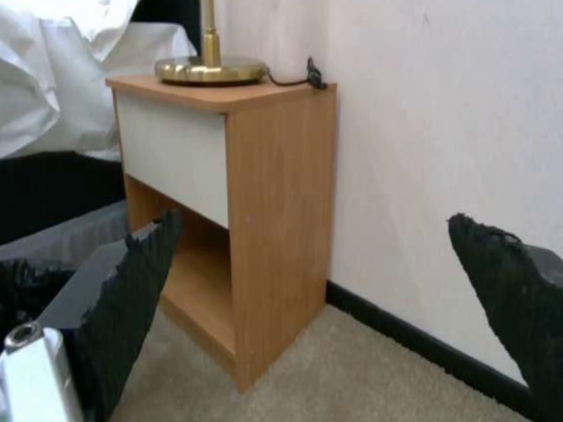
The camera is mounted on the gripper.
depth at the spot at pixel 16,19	59.3 cm.
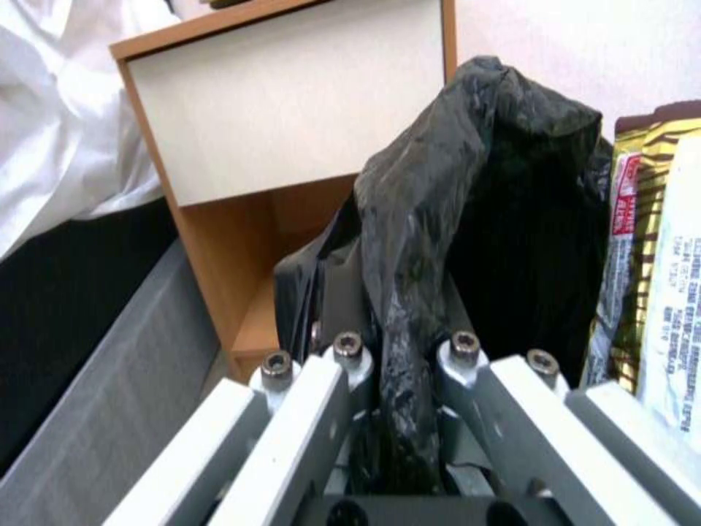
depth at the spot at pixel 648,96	67.0 cm.
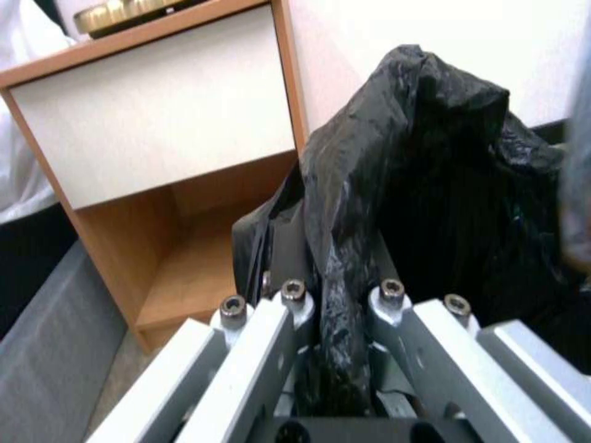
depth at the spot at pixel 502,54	70.3 cm.
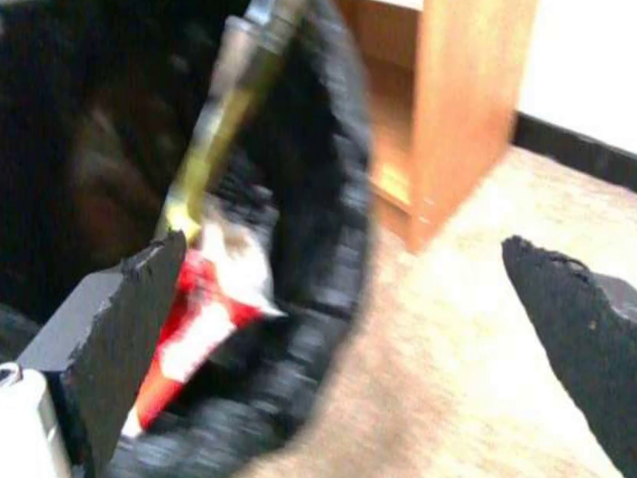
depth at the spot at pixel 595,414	8.4 cm.
